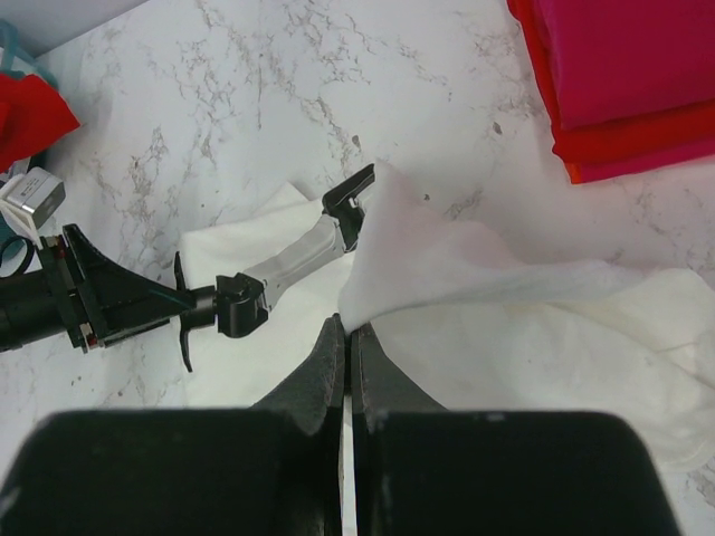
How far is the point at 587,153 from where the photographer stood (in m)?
0.271

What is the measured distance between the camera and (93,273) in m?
0.351

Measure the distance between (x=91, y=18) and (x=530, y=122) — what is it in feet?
2.162

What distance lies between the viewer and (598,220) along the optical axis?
1.026ft

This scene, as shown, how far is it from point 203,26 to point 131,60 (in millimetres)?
127

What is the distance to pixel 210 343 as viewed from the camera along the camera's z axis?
42.6 centimetres

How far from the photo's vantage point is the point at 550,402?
0.286m

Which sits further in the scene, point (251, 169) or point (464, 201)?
point (251, 169)

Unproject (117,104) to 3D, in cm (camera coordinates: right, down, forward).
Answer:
(-32.1, -22.2, 58.3)

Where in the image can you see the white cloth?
(468, 268)

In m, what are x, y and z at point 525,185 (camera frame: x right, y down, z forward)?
(0.133, -0.065, 0.339)

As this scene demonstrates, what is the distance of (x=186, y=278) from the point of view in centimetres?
41.6

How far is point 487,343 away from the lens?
0.301m

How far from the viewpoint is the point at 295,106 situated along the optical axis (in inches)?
17.88

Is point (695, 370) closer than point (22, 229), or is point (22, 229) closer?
point (695, 370)

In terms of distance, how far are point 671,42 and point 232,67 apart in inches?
17.09

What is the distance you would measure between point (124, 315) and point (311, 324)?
6.05 inches

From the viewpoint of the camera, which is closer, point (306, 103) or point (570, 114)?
point (570, 114)
